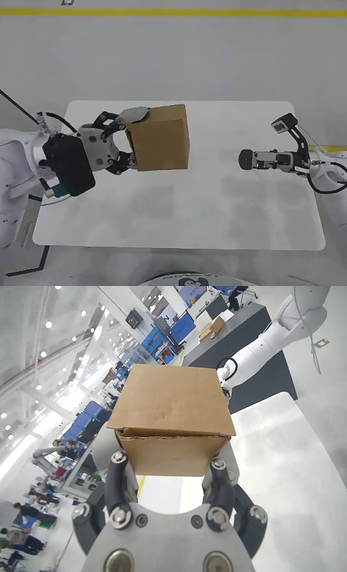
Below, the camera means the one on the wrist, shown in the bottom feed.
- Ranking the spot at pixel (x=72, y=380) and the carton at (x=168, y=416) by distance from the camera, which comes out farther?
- That's the spot at pixel (x=72, y=380).
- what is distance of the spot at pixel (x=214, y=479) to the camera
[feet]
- Close to 0.3 feet.
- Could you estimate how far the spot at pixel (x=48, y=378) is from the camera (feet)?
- Depth: 20.7 feet.
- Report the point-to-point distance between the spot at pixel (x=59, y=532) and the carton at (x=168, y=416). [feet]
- About 18.9 feet, straight-line.
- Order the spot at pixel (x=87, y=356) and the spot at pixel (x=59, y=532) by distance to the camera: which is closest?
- Pretty sure it's the spot at pixel (x=59, y=532).
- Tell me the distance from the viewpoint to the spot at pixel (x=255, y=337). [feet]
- About 2.9 feet from the camera.
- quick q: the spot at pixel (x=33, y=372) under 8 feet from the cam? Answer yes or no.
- no
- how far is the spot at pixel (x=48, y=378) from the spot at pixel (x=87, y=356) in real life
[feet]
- roughly 7.6 feet
